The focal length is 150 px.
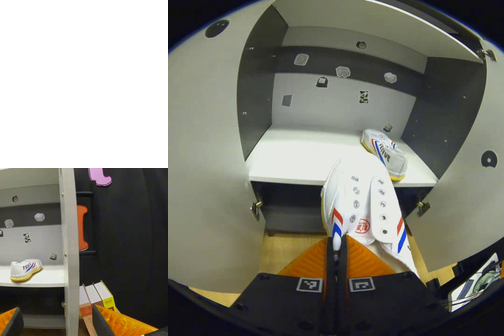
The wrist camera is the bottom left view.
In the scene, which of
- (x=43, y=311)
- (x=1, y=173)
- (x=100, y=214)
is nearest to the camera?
(x=1, y=173)

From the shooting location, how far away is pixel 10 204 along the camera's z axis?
667 mm

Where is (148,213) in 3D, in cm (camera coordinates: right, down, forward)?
(47.4, -29.7, 95.8)

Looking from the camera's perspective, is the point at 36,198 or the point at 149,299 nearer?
the point at 36,198

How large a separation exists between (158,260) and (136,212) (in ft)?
1.35

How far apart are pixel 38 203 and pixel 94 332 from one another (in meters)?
0.73

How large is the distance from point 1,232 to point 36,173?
405 millimetres

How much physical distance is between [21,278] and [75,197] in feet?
1.28

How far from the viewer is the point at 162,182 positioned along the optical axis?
86.1cm

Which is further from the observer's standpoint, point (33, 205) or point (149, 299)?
point (149, 299)

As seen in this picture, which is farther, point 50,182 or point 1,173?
point 50,182

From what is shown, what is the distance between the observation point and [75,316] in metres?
0.21

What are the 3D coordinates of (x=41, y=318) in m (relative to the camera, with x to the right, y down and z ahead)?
(-0.173, 0.345, 0.579)

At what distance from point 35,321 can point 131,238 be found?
0.79 meters

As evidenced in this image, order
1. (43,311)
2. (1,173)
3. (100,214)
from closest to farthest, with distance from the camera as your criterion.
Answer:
1. (1,173)
2. (43,311)
3. (100,214)

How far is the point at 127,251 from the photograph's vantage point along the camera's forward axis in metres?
0.96

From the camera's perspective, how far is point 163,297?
3.069ft

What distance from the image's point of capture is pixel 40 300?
72.6cm

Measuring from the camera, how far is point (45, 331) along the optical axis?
23.76 inches

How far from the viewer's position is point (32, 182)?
0.60 meters

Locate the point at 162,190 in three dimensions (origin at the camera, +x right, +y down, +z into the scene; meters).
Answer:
(0.602, -0.473, 0.877)

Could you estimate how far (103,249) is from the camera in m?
0.93

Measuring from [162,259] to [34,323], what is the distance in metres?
0.91
